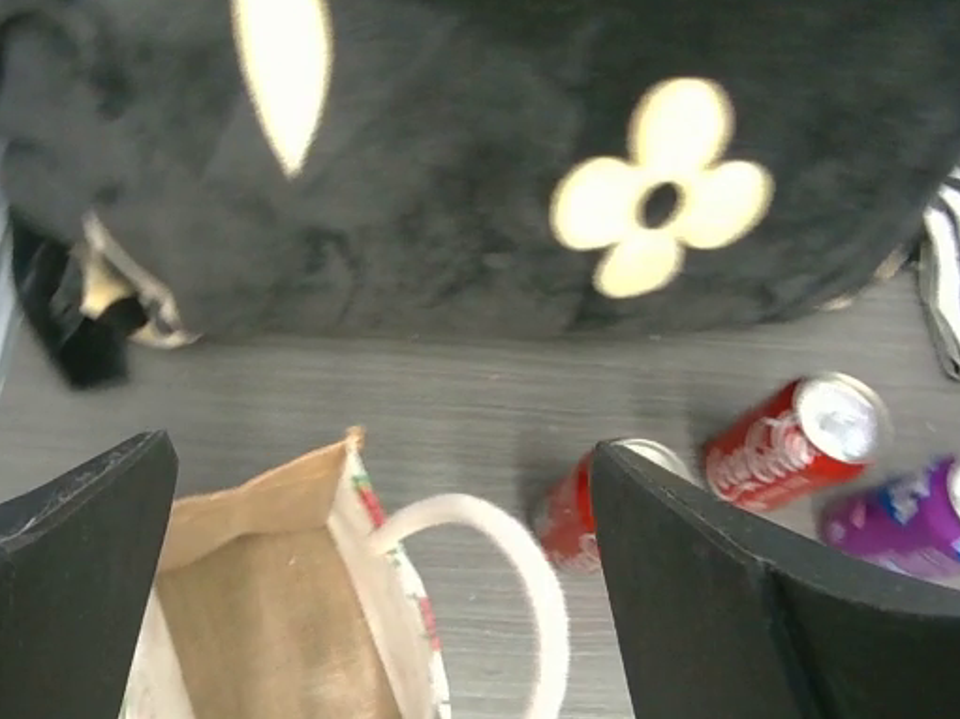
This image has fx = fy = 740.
(1) Quick one: is the red Coca-Cola can at (814, 432) under 3cm wide?
Solution: No
(2) Length of the red Coca-Cola can at (814, 432) (longest side)? Reply in plain English.
Solution: The length of the red Coca-Cola can at (814, 432) is about 11.6cm.
(3) In the actual world, the purple Fanta can at (923, 524) is how far from the red Coca-Cola can at (814, 432)? Reply in plain English.
Solution: The 3D distance between the purple Fanta can at (923, 524) and the red Coca-Cola can at (814, 432) comes to 8.5cm.
(4) Camera distance of the striped cloth at (957, 252)? Reply in plain English.
Solution: The estimated depth of the striped cloth at (957, 252) from the camera is 58.7cm.
